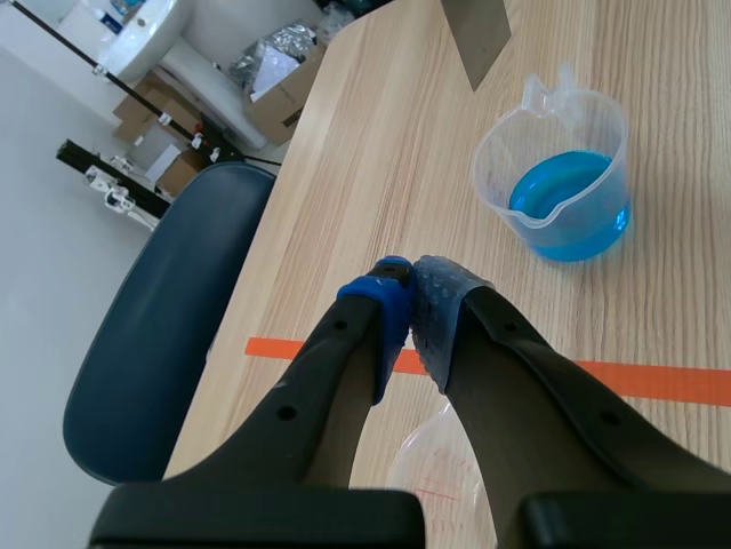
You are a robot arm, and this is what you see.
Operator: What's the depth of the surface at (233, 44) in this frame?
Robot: About 2289 millimeters
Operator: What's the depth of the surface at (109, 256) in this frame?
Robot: About 1623 millimeters
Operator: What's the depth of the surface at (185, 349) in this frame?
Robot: About 594 millimeters
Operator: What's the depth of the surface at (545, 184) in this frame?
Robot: About 332 millimeters
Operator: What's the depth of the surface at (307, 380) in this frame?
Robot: About 76 millimeters
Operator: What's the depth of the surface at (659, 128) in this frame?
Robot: About 329 millimeters
